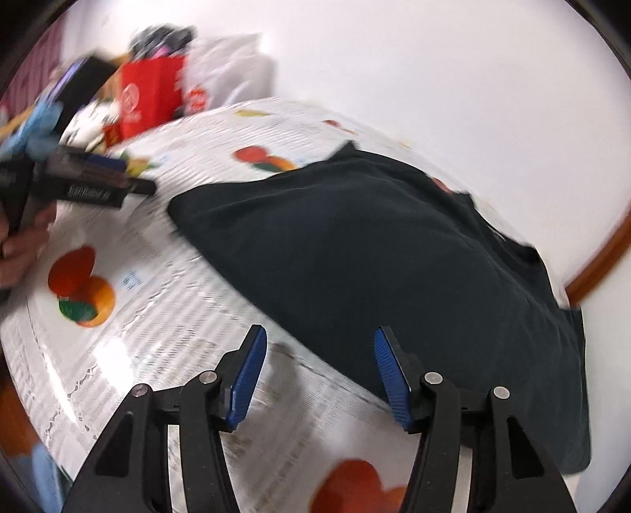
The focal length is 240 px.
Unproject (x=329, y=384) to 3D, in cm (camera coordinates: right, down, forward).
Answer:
(0.7, 7.3, 14.5)

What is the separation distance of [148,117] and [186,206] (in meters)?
0.59

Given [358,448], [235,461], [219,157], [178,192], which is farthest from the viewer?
[219,157]

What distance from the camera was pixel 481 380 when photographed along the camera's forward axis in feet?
0.49

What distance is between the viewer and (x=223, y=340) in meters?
0.14

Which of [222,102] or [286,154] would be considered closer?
[286,154]

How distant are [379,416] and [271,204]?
0.18 metres

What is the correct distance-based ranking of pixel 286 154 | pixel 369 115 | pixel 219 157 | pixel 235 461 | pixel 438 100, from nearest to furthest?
pixel 235 461, pixel 219 157, pixel 286 154, pixel 438 100, pixel 369 115

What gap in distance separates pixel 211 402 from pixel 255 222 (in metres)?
0.14

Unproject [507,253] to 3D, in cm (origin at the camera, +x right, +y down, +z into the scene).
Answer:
(28.8, -2.5, 29.4)

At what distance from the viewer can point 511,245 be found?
328 millimetres

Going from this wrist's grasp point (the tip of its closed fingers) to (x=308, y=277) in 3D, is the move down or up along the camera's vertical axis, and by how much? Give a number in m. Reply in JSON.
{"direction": "up", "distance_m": 0.032}

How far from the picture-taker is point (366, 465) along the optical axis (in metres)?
0.11

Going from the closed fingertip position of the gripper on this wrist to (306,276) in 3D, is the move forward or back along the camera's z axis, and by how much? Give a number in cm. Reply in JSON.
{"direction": "forward", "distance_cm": 3.5}

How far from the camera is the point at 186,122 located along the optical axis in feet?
0.99

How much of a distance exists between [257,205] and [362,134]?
1.203ft

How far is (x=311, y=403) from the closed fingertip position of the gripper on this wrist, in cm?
4.5

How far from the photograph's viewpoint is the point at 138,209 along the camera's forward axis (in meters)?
0.18

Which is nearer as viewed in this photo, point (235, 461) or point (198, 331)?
point (235, 461)

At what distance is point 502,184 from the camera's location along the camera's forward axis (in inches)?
16.62

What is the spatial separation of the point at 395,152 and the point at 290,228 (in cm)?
36.8

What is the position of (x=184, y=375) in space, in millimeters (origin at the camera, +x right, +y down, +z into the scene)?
(-80, 63, 120)

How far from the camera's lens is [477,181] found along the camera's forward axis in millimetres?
452

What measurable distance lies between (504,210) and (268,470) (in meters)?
0.64

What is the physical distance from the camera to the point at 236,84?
1.510ft

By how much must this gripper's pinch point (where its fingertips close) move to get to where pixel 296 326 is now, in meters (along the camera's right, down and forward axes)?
(-0.016, -0.001, 0.023)

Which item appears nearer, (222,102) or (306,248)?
(306,248)
